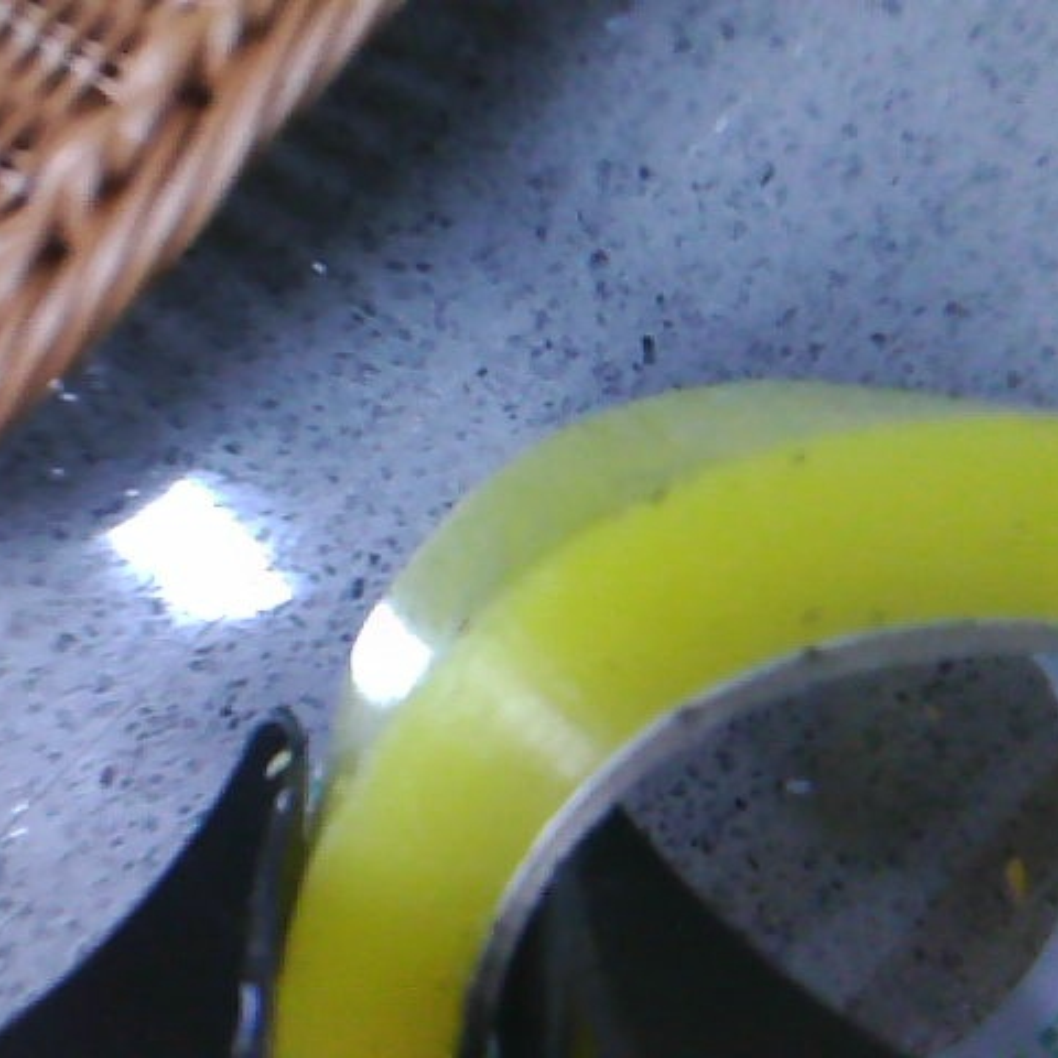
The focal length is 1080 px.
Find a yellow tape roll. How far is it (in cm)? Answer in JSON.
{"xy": [704, 534], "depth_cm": 7.8}
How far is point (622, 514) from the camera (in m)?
0.079
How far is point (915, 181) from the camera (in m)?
0.172
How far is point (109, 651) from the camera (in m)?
0.184
